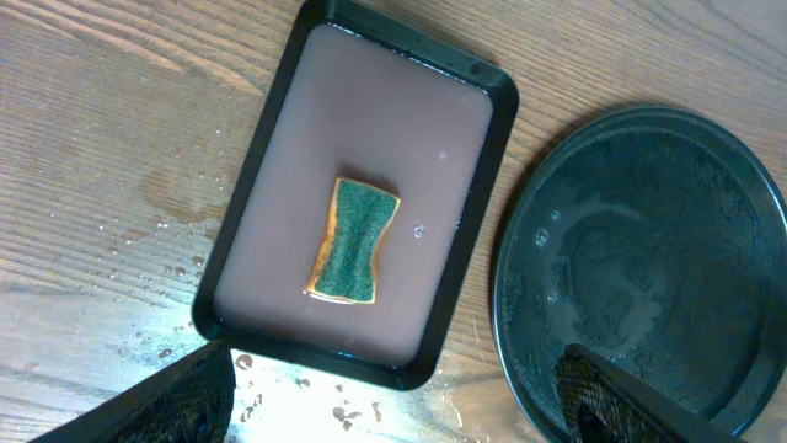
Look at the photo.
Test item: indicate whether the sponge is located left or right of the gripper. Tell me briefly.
Confirmed: left.

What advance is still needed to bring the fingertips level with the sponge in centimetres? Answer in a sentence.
I'd say 21.9 cm.

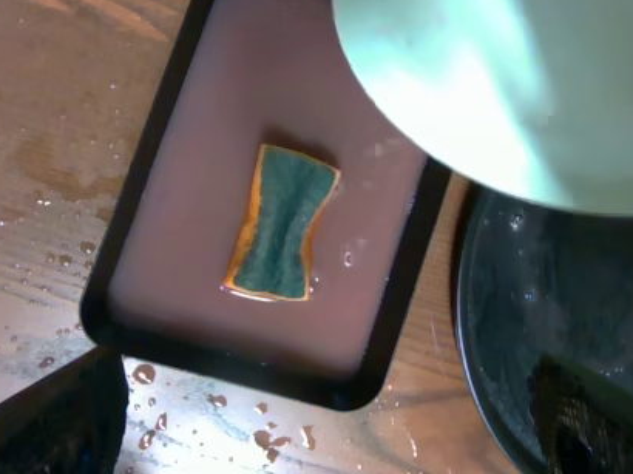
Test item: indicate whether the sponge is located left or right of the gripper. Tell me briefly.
Confirmed: left.

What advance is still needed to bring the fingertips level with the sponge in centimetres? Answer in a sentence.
I'd say 21.9 cm.

